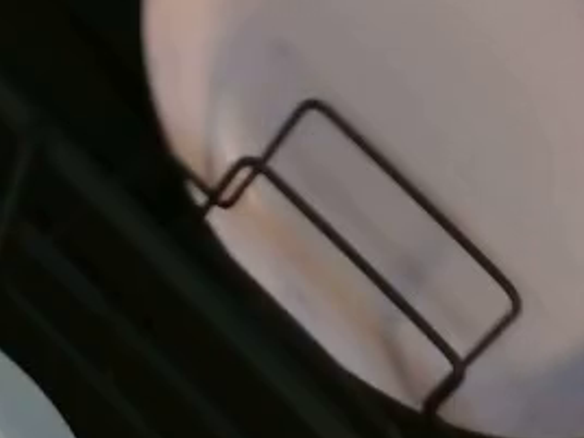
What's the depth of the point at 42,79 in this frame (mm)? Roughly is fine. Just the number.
481
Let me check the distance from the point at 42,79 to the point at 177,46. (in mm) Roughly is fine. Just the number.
68
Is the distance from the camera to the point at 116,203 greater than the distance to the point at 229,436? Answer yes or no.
no
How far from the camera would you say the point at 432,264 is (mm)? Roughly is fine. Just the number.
423
